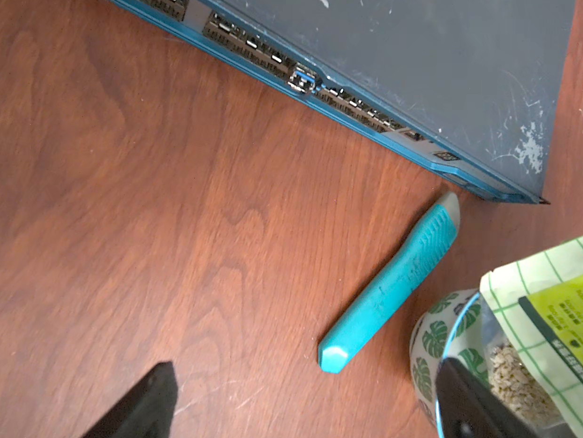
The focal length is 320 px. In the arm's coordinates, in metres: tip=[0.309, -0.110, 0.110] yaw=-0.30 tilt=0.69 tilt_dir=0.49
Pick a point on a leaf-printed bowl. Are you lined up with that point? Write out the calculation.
Leaf-printed bowl: at (446, 333)
Going straight down, the gripper lands at: (224, 287)
Error right in the image ≈ 0.128 m
Error up in the image ≈ -0.035 m
Image right, in the arm's axes = (cos(yaw), sin(yaw)) = (cos(-0.30), sin(-0.30)) = (0.955, -0.296)
Image up, in the arm's axes = (-sin(yaw), cos(yaw)) = (0.296, 0.955)
Move = error right × image right + error up × image up = 0.128 × (0.955, -0.296) + (-0.035) × (0.296, 0.955) = (0.112, -0.071) m
Target = tip + move = (0.309, -0.110) + (0.112, -0.071) = (0.421, -0.181) m
Length of the move = √(0.112² + (-0.071)²) = 0.133 m
Lined up (within 0.02 m)? 0.133 ≥ 0.02, so no
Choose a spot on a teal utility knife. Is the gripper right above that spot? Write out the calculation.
Teal utility knife: at (434, 233)
Going straight down, the gripper lands at: (224, 287)
Error right in the image ≈ 0.153 m
Error up in the image ≈ 0.019 m
Image right, in the arm's axes = (cos(yaw), sin(yaw)) = (cos(-0.30), sin(-0.30)) = (0.955, -0.296)
Image up, in the arm's axes = (-sin(yaw), cos(yaw)) = (0.296, 0.955)
Move = error right × image right + error up × image up = 0.153 × (0.955, -0.296) + 0.019 × (0.296, 0.955) = (0.152, -0.027) m
Target = tip + move = (0.309, -0.110) + (0.152, -0.027) = (0.461, -0.137) m
Length of the move = √(0.152² + (-0.027)²) = 0.154 m
Lined up (within 0.02 m)? 0.154 ≥ 0.02, so no
